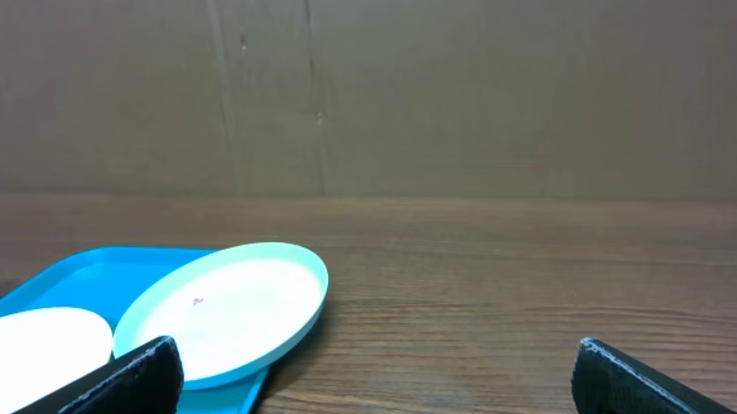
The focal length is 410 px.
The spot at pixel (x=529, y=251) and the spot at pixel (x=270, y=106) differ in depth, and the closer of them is the spot at pixel (x=529, y=251).
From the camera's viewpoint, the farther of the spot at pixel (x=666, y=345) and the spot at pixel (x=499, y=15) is the spot at pixel (x=499, y=15).
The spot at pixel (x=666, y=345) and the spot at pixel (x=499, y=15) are 409 mm apart.
